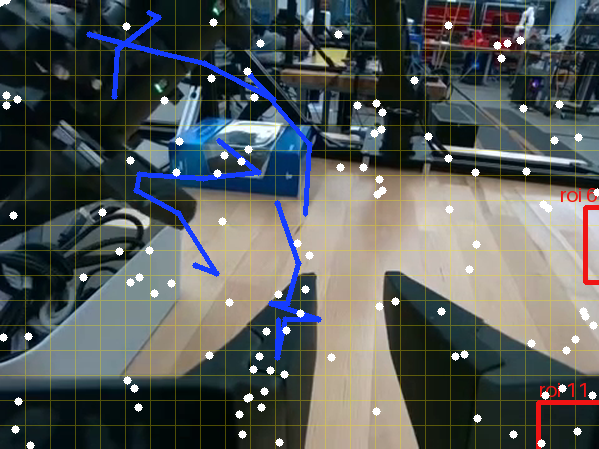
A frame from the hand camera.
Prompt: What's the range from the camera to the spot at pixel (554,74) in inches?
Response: approximately 172.1 in

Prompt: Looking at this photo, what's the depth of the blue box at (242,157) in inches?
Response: approximately 22.2 in

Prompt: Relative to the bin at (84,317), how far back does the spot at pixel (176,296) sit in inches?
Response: approximately 5.2 in

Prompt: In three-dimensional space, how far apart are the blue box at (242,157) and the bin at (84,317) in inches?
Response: approximately 14.6 in

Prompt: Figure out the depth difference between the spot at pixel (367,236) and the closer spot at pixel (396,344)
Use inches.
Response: approximately 15.5 in

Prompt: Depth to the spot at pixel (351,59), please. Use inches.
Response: approximately 81.8 in

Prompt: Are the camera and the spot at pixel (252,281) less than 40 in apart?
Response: yes

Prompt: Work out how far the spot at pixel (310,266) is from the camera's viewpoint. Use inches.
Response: approximately 16.6 in

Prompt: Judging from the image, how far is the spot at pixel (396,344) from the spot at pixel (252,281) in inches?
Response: approximately 12.1 in

